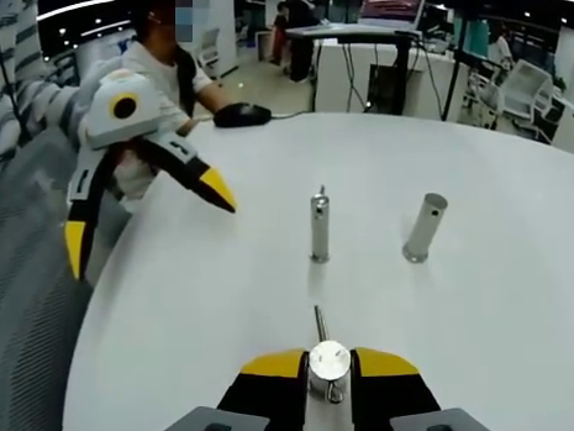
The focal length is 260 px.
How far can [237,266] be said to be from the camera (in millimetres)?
228

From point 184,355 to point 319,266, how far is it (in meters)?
0.14

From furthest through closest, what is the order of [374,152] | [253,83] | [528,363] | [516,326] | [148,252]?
[253,83], [374,152], [148,252], [516,326], [528,363]

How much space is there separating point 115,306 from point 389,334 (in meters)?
0.24

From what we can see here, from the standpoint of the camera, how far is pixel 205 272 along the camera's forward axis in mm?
225

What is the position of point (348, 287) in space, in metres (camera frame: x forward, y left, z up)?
(0.202, -0.049, -0.058)

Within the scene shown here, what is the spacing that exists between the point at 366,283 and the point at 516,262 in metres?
0.18

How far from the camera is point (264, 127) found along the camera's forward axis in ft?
1.45

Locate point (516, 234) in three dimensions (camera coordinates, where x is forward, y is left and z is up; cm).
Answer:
(22.1, -26.9, -1.7)

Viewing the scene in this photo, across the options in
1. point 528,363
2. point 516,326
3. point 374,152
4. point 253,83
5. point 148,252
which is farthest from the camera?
point 253,83

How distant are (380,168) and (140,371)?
34.8cm

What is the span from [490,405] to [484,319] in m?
0.08

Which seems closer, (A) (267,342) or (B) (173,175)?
(A) (267,342)

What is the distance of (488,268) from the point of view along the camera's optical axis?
0.20 metres

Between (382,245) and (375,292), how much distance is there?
0.05 m

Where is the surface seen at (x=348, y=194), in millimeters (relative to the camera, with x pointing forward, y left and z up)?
(290, -69, 24)

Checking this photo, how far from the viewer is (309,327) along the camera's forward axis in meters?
0.18

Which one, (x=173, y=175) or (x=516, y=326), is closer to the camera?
(x=516, y=326)

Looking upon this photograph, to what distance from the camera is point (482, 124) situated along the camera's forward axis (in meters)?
1.97

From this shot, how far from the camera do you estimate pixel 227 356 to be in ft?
0.55

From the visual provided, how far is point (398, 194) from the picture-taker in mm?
283

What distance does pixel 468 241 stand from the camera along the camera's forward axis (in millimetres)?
222
